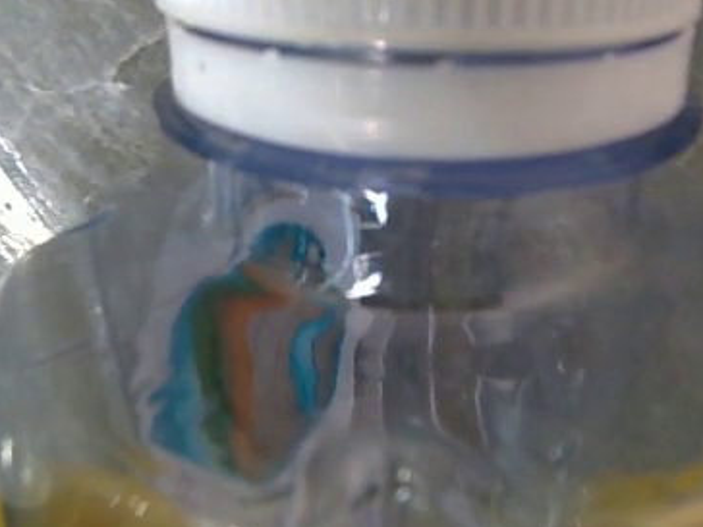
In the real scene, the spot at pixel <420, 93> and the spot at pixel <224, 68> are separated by 2.0 centimetres, point to point.
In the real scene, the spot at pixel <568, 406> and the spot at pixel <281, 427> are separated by 3.8 centimetres, point to point.
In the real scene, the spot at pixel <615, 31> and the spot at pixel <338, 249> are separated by 3.9 centimetres, point to point.
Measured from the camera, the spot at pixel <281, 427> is 9.3 centimetres away.
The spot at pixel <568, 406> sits 10.1 centimetres from the camera.
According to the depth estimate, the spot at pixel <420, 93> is 7.7 centimetres from the camera.
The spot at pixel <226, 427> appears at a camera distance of 9.2 centimetres.
